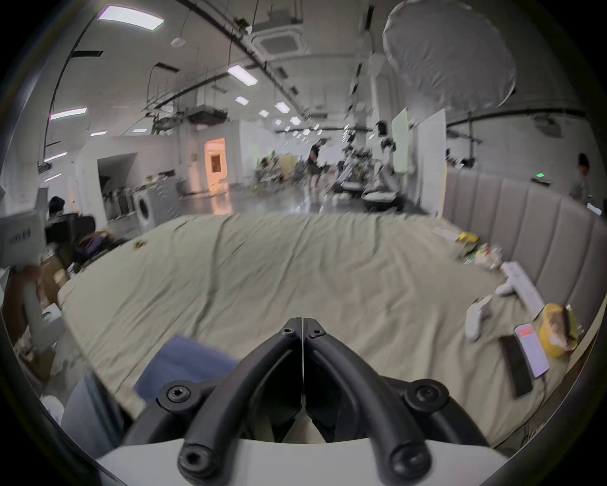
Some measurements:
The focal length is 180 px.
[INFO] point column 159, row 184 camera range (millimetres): 1972
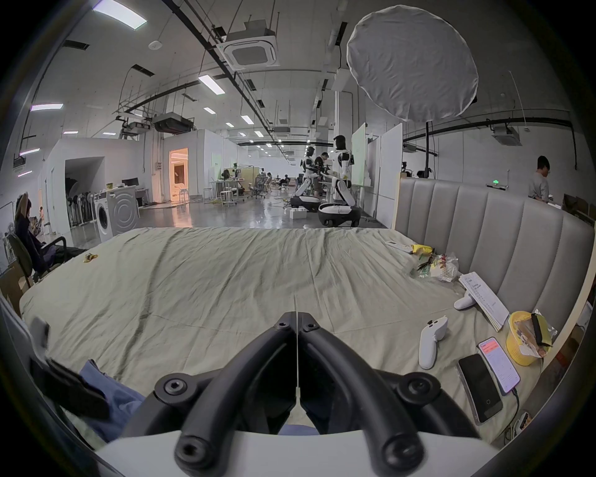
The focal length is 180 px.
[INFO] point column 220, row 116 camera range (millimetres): 5903
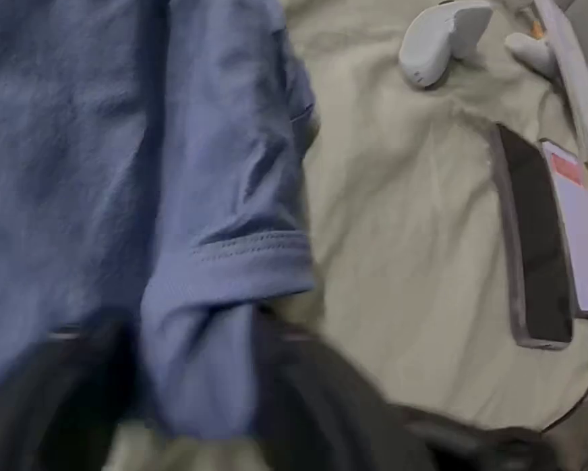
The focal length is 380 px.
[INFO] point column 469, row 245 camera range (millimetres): 227
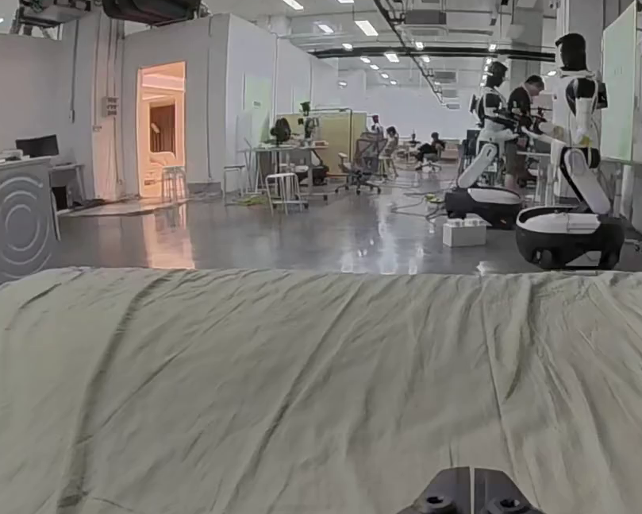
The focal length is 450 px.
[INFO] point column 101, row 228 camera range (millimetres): 5512
